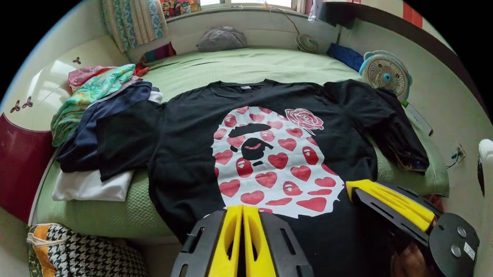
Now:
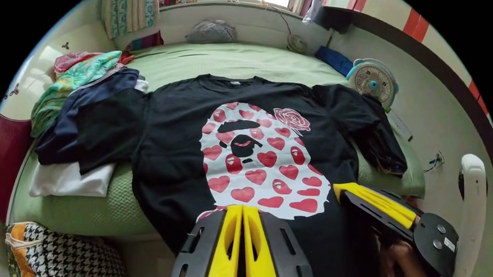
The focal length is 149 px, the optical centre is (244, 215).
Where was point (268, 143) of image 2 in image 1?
[278, 144]
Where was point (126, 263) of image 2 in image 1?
[148, 264]
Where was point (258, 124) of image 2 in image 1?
[269, 126]
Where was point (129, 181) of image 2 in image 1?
[146, 186]
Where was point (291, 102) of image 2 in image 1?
[303, 101]
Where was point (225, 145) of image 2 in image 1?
[236, 149]
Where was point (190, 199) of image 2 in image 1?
[202, 203]
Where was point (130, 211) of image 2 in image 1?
[148, 215]
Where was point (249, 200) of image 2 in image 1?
[258, 202]
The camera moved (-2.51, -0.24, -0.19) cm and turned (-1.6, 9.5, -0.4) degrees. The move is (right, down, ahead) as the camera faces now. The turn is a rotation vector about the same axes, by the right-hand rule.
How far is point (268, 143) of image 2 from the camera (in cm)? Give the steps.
In image 1: (278, 144)
Lens distortion: too large to triangulate
Depth ≈ 29.7 cm
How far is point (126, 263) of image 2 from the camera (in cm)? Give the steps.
In image 1: (148, 264)
Lens distortion: too large to triangulate
Depth ≈ 55.9 cm
